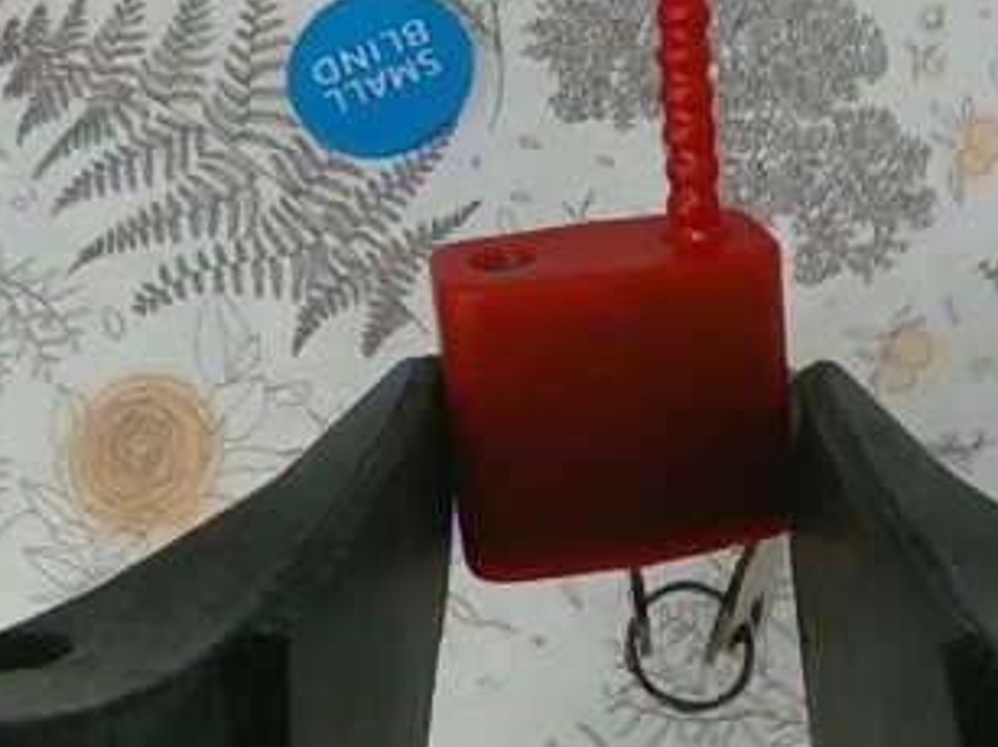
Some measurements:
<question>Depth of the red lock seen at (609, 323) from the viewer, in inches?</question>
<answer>It's roughly 5.1 in from the lens.</answer>
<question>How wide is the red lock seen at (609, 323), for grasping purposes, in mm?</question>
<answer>About 32 mm, judging by the image.</answer>
